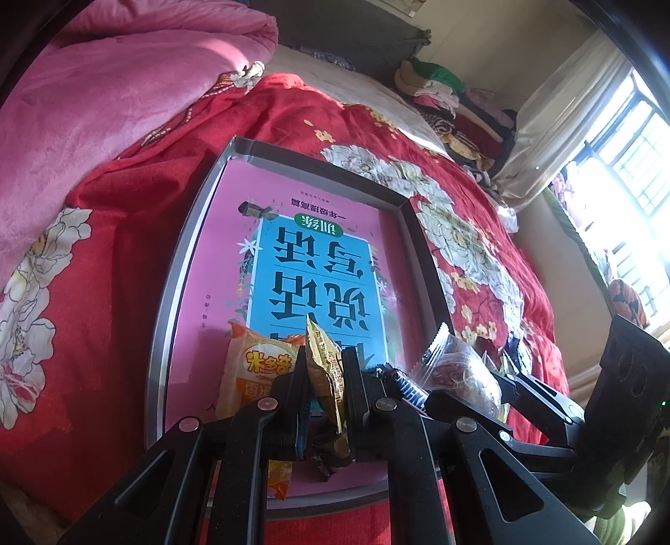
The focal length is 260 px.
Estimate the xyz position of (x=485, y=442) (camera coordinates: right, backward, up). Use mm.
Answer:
(45, -55, -45)

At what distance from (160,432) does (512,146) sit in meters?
2.168

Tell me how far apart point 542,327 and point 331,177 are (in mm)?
531

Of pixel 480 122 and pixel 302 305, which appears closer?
pixel 302 305

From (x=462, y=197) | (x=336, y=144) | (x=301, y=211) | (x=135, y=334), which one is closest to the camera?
(x=135, y=334)

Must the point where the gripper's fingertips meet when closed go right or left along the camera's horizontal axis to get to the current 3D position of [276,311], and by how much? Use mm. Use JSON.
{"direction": "left", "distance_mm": 38}

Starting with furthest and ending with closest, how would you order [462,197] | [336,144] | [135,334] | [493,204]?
1. [493,204]
2. [462,197]
3. [336,144]
4. [135,334]

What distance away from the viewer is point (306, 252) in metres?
0.222

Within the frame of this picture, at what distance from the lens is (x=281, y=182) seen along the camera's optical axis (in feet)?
0.823

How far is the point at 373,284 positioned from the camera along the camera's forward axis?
0.239m

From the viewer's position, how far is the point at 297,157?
251mm

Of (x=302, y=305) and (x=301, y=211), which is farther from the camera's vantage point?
(x=301, y=211)

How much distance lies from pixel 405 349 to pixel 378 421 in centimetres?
15.4

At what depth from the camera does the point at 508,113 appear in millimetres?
1375

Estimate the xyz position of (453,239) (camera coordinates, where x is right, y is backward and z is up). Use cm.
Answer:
(19.4, -36.9, 7.5)

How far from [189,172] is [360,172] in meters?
0.240

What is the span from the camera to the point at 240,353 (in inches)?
5.24

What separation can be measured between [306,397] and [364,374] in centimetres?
2.6

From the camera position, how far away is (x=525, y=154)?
4.130 feet

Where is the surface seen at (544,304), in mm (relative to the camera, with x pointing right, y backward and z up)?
(463, -416, -36)

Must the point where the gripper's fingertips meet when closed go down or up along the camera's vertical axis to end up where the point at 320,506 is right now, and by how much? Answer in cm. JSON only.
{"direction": "down", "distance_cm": 8.8}

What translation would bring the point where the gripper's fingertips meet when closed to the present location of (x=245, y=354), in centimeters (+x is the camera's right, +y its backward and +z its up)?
(-4.6, -0.2, -0.2)

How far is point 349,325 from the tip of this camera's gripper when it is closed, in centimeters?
7.4

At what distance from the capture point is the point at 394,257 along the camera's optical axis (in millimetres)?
276

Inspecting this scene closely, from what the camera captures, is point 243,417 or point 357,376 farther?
point 357,376

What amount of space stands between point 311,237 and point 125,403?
201 millimetres

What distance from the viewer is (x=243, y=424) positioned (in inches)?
2.61
